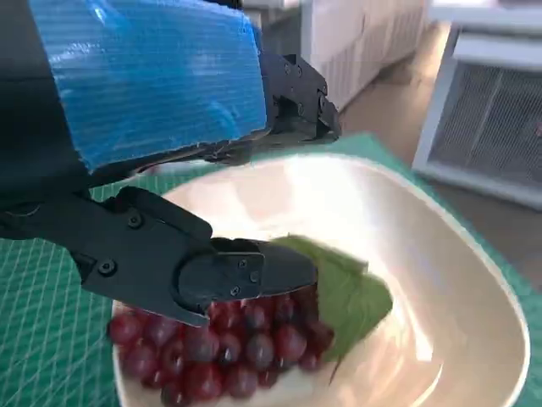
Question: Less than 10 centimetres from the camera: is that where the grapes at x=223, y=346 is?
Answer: no

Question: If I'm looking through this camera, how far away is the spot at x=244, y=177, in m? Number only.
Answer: 0.316

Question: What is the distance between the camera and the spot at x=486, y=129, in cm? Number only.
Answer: 117.2

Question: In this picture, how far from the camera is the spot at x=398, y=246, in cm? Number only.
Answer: 28.5

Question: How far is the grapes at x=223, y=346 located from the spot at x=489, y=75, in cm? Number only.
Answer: 126.1

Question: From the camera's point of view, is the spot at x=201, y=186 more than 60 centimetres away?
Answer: no

